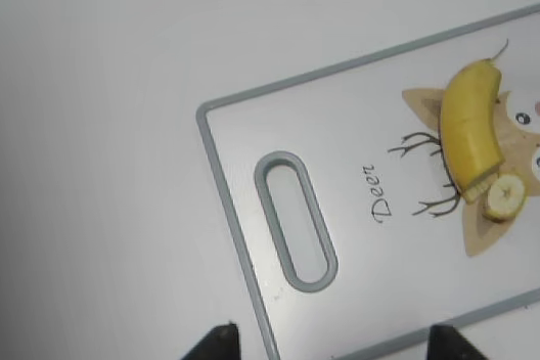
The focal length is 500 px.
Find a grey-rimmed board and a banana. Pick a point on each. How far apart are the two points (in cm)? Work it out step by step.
Grey-rimmed board: at (245, 214), depth ≈ 36.2 cm
Banana: at (470, 147), depth ≈ 34.5 cm
Gap in the image plane ≈ 16.3 cm
Depth gap = 36.2 − 34.5 = 1.7 cm
Total distance = √(gap in the image plane² + depth gap²) = √(16.3² + 1.7²) = 16.4 cm
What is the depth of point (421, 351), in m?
0.352
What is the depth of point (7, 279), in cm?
35.3
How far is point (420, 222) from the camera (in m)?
0.362
